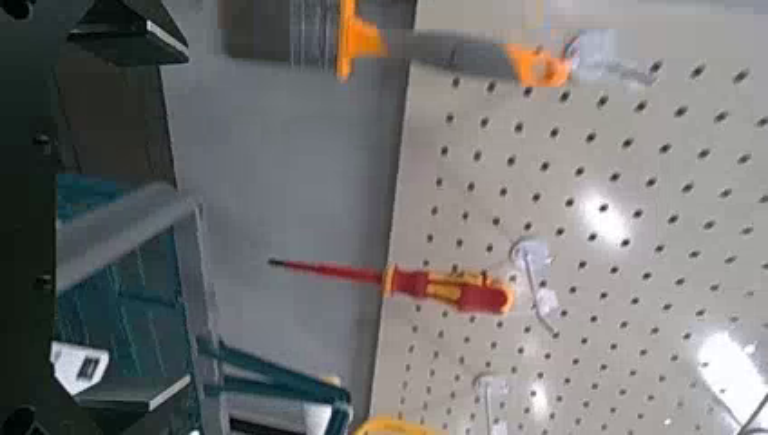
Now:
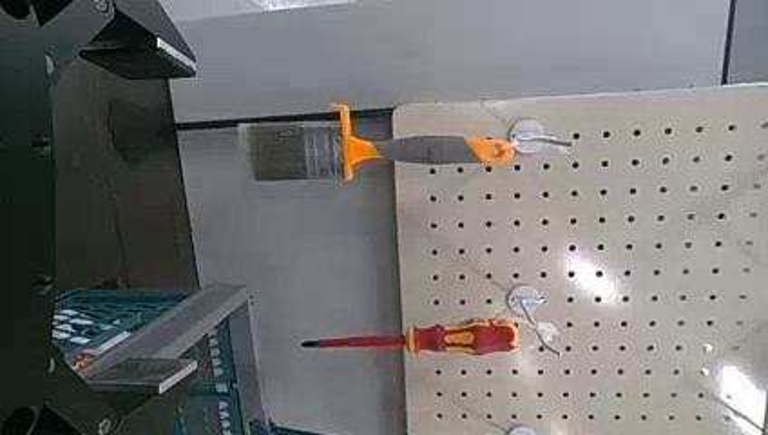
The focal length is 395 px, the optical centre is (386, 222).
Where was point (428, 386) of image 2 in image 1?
[404, 319]
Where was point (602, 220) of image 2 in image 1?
[651, 182]
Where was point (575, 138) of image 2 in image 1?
[652, 70]
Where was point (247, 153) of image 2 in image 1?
[216, 17]
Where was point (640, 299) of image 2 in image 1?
[663, 280]
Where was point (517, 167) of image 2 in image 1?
[564, 96]
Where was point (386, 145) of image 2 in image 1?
[397, 38]
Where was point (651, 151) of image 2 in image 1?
[748, 106]
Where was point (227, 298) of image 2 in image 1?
[161, 207]
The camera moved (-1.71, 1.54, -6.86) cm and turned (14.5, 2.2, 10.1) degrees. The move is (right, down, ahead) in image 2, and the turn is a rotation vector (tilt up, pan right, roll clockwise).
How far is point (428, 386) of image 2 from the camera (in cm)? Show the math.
Same point in image 1: (404, 319)
Lens distortion: small
With the camera's turn undone = (404, 319) rotated by (-14.5, -2.2, -10.1) degrees = (418, 430)
Parallax in y = 430 − 386 = 44 px
Pixels from centre = 430 − 222 = 208 px
Depth = (focal length × move down − pixels from centre × move ahead) ÷ parallax = (395 × 1.54 − 208 × (-6.86)) ÷ 44 = (608.3 − (-1426.88)) ÷ 44 = 2035.18 ÷ 44 = 46.3 cm
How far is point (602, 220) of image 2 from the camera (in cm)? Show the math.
Same point in image 1: (651, 182)
Lens distortion: small
With the camera's turn undone = (651, 182) rotated by (-14.5, -2.2, -10.1) degrees = (626, 238)
Parallax in x = 626 − 602 = 24 px
Pixels from centre = 626 − 386 = 240 px
Depth = (focal length × move right − pixels from centre × move ahead) ÷ parallax = (395 × (-1.71) − 240 × (-6.86)) ÷ 24 = (-675.45 − (-1646.4)) ÷ 24 = 970.95 ÷ 24 = 40.5 cm
